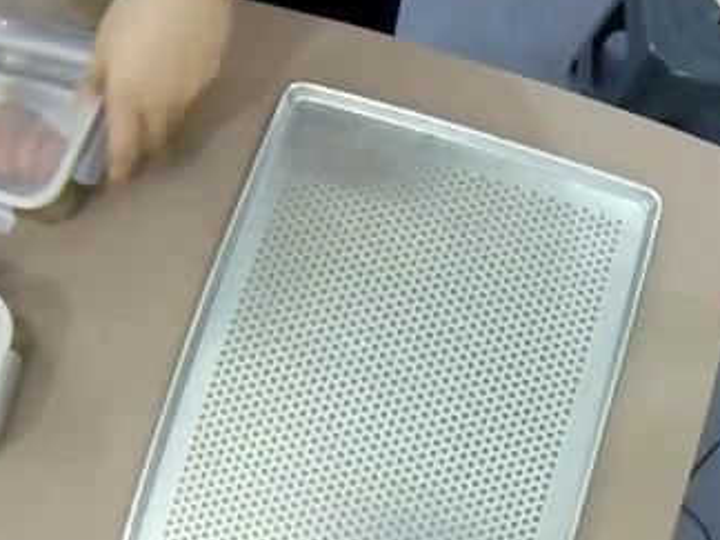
1. What's the camera's distance to point <547, 503> in centimeters? Round it.
54
2. Where along the depth axis is point <114, 296>, counting from the camera in centimeters? Round it.
61
3. What depth does the camera see point <283, 156> at in centimeters? Round it.
63
4. How far does point <547, 503> sit from point <185, 156> in centimeters? Round it.
38
5. What is the depth value of point <185, 156> in centimeters? Round it.
63
